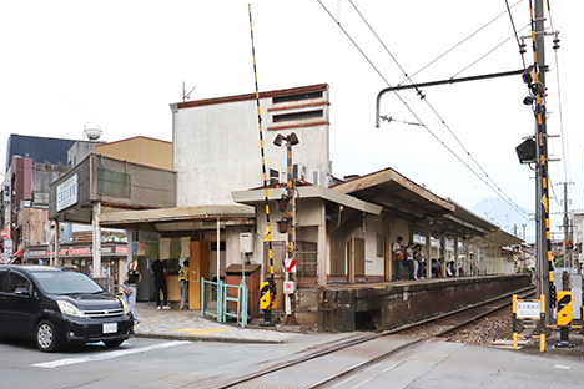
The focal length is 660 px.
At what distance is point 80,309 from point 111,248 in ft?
108

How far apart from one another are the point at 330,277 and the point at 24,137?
210 ft

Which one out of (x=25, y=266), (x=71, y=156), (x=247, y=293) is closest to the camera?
(x=25, y=266)

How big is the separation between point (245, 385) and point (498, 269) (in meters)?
62.9

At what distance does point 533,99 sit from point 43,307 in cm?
1114

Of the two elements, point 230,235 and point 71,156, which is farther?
point 71,156

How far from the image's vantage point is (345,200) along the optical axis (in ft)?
56.7

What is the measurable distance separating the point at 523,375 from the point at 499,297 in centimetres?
3681

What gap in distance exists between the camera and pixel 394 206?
77.4 ft

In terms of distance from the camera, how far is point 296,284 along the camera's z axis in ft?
52.5

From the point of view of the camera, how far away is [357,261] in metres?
21.7

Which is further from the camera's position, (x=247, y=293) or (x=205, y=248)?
(x=205, y=248)

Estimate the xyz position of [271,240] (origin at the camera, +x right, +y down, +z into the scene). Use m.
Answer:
(-0.52, 1.16, 16.75)

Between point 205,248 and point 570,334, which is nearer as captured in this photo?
point 570,334

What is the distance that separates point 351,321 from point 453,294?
47.3 feet

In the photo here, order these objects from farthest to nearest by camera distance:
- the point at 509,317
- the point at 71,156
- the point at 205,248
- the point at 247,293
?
1. the point at 71,156
2. the point at 509,317
3. the point at 205,248
4. the point at 247,293

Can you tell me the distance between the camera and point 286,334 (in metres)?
14.7

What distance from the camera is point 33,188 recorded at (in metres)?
67.2

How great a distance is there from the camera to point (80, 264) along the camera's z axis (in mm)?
49477

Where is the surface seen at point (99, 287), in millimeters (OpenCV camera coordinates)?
(-3955, 1907, 13419)

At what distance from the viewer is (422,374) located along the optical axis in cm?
975

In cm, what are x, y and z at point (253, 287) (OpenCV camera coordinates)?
(-99, 241, 1706)

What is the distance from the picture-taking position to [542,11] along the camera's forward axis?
15.8 m
